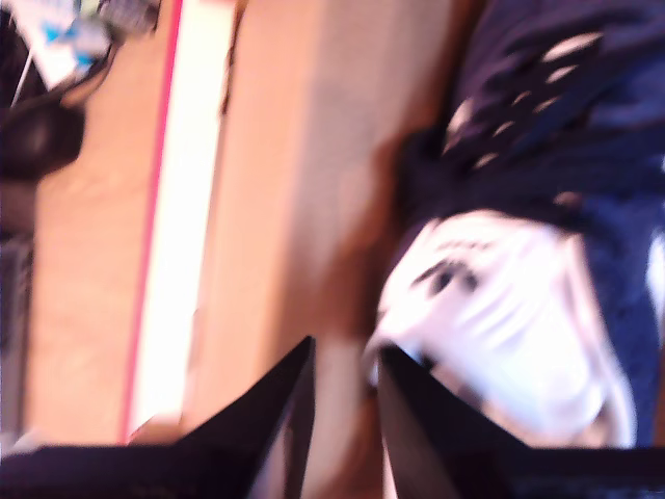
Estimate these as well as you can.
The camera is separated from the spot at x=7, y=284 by 51.6cm.
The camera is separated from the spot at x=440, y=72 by 17.1cm.
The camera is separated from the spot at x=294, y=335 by 15.8cm.
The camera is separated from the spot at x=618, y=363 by 11.4cm.
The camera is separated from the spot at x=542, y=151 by 13.5cm.
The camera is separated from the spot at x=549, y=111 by 13.7cm.
